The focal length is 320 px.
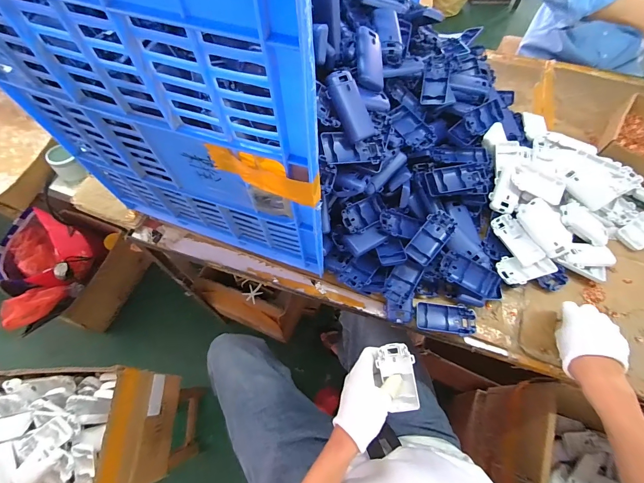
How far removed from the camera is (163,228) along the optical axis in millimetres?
609

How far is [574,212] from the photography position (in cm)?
54.6

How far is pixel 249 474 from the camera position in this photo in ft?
1.847

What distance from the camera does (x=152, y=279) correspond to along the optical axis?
120.9 centimetres

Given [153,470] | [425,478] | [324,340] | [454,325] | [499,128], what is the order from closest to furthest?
[425,478] → [454,325] → [499,128] → [153,470] → [324,340]

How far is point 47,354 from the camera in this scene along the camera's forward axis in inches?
42.32

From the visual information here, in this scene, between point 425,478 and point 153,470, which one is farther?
point 153,470

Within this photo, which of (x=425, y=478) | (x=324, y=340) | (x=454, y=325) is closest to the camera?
(x=425, y=478)

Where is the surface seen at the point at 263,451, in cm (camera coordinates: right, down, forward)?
(-9.9, 35.9, 54.7)

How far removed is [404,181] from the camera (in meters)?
0.527

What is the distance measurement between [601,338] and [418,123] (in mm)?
409

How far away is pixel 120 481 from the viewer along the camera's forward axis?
0.554 metres

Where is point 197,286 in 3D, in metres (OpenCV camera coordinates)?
(-0.354, 0.128, 0.909)

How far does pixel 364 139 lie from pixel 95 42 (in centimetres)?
31.5

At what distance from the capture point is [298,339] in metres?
1.158

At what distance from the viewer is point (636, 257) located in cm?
56.0

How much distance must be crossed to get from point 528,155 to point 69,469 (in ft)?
3.157

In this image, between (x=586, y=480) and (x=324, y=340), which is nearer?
(x=586, y=480)

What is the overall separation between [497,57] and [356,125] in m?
0.634

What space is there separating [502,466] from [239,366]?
1.744 ft

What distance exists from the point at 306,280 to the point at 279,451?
287mm

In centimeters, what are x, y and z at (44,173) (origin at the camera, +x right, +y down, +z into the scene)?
(-56.6, -13.8, 64.6)

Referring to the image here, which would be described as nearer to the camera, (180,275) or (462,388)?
(180,275)
